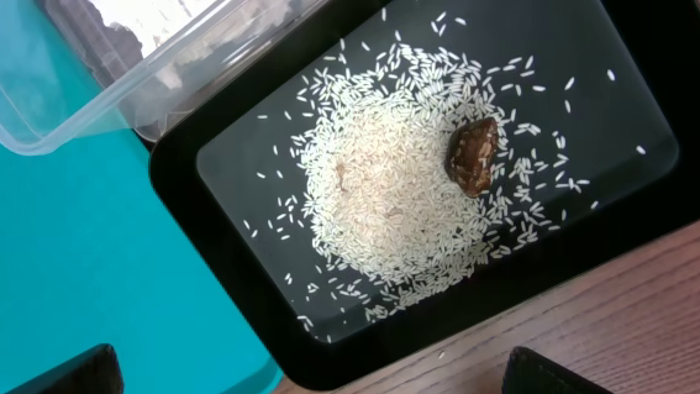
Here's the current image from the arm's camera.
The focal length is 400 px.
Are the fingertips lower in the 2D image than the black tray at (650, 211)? yes
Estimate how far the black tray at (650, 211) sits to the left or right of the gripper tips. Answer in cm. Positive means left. -18
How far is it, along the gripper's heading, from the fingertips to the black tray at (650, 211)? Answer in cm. 13
